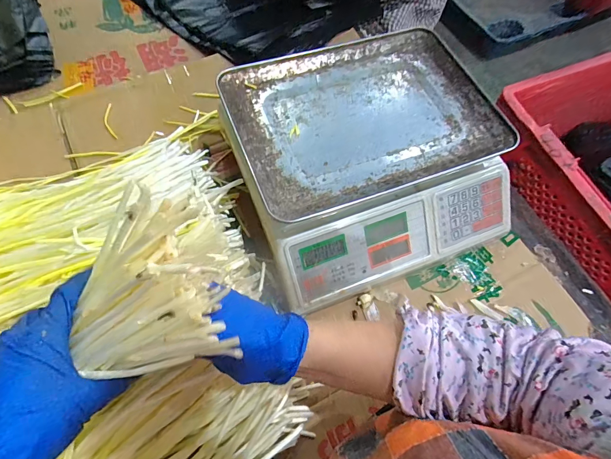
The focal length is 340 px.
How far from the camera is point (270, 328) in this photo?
26.2 cm

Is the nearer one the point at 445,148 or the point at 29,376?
the point at 29,376

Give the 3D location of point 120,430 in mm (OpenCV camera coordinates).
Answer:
(-167, 181, 309)

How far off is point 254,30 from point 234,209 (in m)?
0.36

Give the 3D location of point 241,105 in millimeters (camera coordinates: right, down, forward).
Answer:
(-81, -156, 435)

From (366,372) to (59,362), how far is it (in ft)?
0.72

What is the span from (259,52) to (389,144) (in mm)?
296

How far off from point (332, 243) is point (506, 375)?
219 mm

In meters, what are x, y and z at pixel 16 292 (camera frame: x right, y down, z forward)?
(-0.285, 0.062, 0.339)

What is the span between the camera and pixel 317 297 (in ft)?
1.38

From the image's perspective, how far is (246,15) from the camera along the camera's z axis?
667 millimetres

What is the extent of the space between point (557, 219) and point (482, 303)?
27.6 cm

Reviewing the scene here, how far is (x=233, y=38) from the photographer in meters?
0.61

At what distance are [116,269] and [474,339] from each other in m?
0.27

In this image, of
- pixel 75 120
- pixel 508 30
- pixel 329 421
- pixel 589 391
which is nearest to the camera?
pixel 589 391

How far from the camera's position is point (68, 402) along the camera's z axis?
0.23m

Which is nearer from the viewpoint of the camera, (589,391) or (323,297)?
(589,391)

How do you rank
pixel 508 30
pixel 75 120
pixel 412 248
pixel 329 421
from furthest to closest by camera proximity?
pixel 508 30, pixel 75 120, pixel 412 248, pixel 329 421

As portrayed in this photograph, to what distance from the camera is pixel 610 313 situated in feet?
1.59

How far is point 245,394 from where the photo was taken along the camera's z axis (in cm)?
35.1

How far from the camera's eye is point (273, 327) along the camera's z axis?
10.33 inches

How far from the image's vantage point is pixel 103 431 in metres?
0.30

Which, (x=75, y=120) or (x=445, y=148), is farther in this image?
(x=75, y=120)
